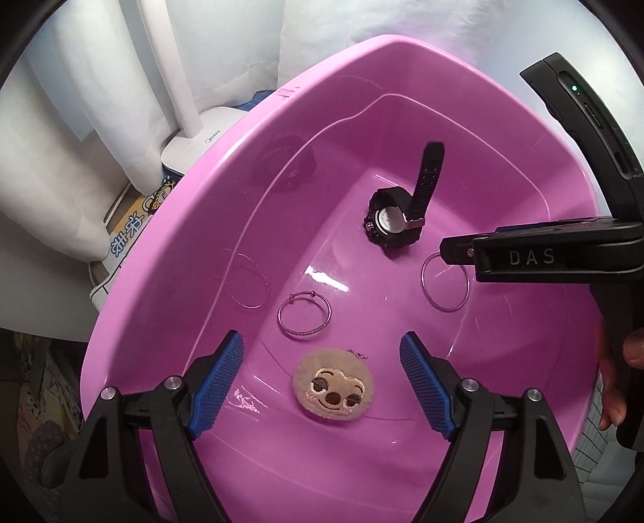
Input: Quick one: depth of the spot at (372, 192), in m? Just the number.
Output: 0.302
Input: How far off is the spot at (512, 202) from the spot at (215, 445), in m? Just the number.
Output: 0.357
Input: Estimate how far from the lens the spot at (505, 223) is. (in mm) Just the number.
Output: 247
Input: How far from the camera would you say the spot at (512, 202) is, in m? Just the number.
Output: 0.221
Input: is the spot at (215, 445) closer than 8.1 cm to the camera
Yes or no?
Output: no
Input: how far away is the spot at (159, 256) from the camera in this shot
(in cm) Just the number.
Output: 7.3
